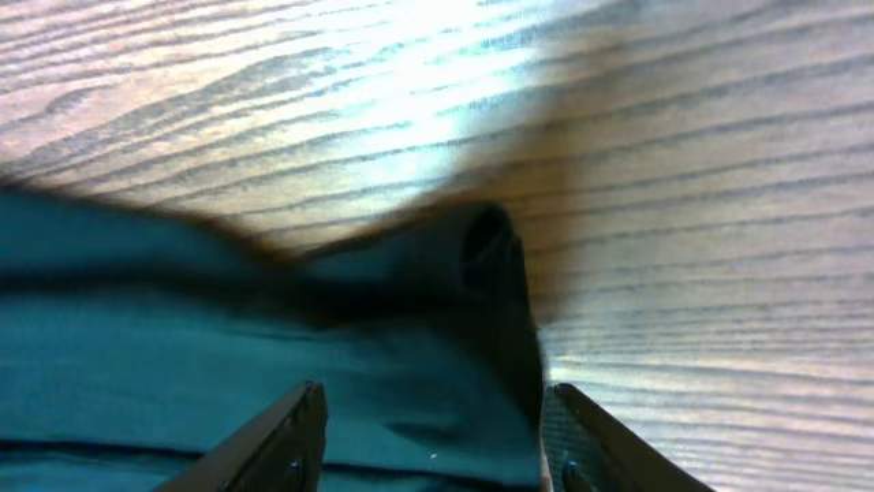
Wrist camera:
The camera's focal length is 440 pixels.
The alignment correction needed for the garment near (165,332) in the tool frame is 125 mm to the left and 52 mm down.
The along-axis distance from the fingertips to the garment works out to 97 mm.
